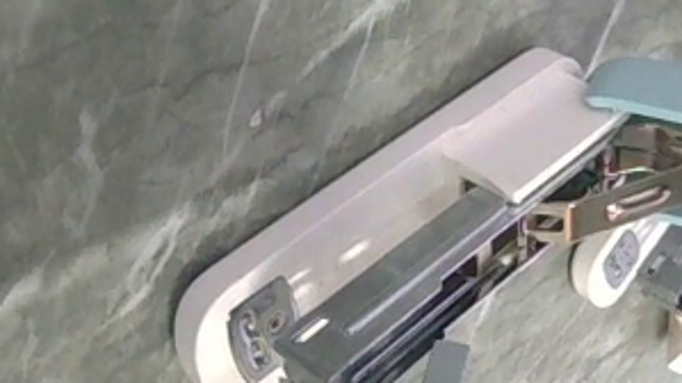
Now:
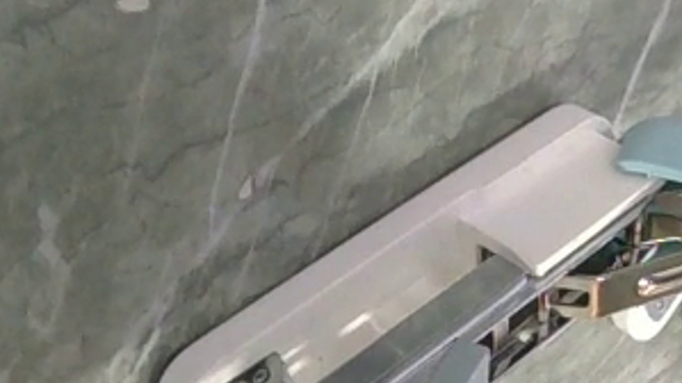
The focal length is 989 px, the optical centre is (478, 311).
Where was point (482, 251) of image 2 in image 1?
[464, 183]
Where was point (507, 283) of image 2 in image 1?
[488, 210]
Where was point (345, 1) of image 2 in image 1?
out of view
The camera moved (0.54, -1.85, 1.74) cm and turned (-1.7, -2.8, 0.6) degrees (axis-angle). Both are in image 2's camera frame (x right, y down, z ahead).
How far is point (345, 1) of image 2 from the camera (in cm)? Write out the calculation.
Match in image 1: out of view, so can't triangulate
Depth by eye ~ 14.3 cm
